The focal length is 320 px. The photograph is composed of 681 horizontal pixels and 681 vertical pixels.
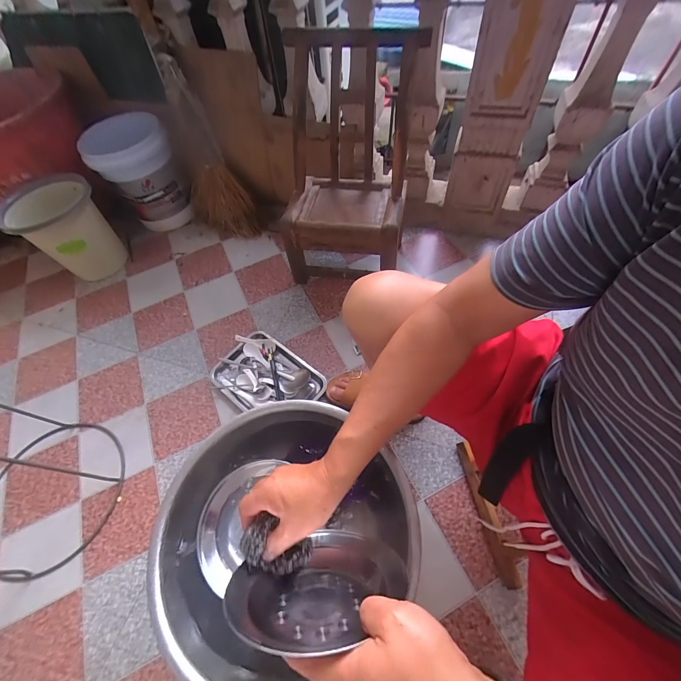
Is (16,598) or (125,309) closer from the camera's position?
(16,598)

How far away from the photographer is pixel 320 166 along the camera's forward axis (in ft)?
3.542

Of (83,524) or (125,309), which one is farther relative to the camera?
(125,309)

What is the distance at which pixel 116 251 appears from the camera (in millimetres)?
1235

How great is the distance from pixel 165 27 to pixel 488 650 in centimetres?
189.6

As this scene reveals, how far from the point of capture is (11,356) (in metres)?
1.091

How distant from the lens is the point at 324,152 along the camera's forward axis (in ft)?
3.385

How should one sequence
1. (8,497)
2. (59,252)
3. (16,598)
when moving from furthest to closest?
(59,252)
(8,497)
(16,598)

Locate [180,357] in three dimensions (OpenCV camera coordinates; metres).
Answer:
(-0.499, 0.053, 0.999)

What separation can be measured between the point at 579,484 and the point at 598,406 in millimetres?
76

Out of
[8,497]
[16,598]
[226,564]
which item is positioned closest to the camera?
[226,564]

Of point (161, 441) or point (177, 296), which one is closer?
point (161, 441)

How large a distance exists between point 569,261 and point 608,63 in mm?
864

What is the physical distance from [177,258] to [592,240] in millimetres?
1331

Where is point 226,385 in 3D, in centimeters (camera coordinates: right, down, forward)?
(-32.7, 13.0, 92.0)

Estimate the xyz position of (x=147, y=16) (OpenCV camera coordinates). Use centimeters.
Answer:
(-62.7, -105.4, 104.1)

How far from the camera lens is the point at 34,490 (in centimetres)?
81.7

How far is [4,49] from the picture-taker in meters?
1.365

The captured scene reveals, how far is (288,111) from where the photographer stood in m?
1.166

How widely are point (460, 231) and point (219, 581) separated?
1.165m

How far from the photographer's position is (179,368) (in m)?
0.978

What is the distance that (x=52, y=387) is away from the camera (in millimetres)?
989

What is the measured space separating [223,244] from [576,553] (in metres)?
1.291
